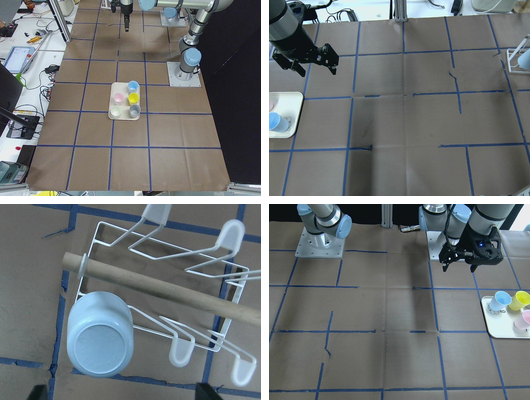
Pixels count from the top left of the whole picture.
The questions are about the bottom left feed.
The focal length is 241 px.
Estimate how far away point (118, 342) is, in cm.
20.2
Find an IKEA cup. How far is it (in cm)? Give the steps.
Pixel: (100, 341)
Edges: (67, 334), (133, 334)
Apparent size = 133 − 67 = 66 px
Real size ≈ 5.7 cm
Depth = focal length × real size / apparent size = 241 × 5.7 / 66 = 20.8 cm
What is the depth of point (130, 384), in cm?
37.8
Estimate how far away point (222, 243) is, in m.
0.201
